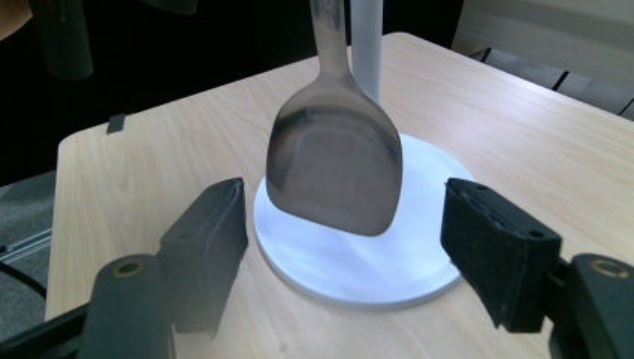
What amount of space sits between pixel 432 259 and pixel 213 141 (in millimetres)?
296

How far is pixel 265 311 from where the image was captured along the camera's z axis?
0.239m

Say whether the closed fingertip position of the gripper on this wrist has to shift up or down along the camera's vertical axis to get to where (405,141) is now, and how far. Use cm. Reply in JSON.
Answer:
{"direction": "up", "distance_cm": 4.8}

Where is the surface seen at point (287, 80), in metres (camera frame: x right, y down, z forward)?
(-0.046, -0.159, 0.521)

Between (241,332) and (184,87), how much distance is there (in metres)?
1.064

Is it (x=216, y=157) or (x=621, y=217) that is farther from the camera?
(x=216, y=157)

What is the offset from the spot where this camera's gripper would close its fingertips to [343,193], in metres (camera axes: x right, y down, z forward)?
(0.008, 0.003, 0.099)

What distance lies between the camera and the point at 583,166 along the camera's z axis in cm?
32.1

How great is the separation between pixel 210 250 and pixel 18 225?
173.5 centimetres

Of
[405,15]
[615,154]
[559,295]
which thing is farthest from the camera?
[405,15]

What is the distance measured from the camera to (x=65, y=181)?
37.7cm

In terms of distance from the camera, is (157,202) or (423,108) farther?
(423,108)

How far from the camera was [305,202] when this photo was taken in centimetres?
22.2

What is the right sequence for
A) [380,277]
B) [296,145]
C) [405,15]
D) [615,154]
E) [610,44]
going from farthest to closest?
[610,44] → [405,15] → [615,154] → [380,277] → [296,145]

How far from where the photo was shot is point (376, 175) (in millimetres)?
201

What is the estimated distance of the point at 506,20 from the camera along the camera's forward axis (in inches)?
55.21

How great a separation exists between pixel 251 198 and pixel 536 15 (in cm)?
152.1

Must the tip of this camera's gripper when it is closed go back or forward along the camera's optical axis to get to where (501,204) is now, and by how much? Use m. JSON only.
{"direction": "back", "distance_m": 0.031}

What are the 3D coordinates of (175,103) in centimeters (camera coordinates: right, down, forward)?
(-21.5, -11.5, 49.4)

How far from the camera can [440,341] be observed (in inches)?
8.44

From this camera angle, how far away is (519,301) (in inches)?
2.76

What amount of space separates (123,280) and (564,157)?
0.402 meters

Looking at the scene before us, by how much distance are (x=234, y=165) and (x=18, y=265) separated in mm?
1300

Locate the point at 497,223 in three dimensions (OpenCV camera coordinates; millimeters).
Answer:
(42, 10, 75)

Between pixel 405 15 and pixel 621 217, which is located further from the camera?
pixel 405 15

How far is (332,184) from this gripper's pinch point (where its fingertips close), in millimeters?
98

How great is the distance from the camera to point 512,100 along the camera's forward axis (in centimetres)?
42.0
